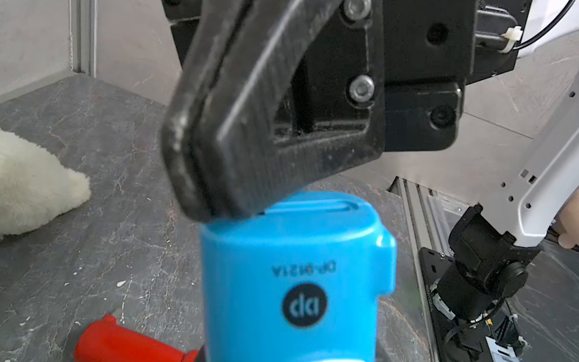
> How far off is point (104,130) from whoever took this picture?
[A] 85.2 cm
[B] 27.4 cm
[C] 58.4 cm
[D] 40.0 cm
C
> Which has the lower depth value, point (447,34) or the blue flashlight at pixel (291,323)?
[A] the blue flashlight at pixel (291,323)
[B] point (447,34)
A
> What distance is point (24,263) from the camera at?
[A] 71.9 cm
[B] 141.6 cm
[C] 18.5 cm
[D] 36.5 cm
D
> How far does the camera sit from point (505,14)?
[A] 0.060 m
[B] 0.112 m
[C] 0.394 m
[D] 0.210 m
D
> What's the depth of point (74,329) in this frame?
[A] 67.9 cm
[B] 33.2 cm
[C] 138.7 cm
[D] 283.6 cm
B
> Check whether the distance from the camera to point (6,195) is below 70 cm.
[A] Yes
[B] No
A
